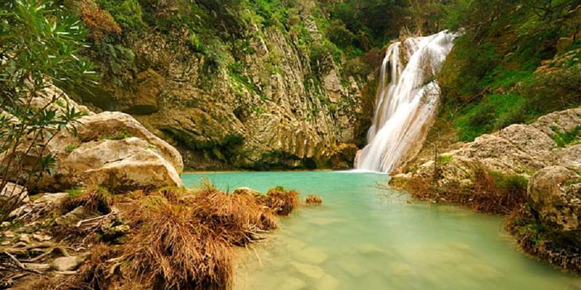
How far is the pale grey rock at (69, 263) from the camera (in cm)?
191.0
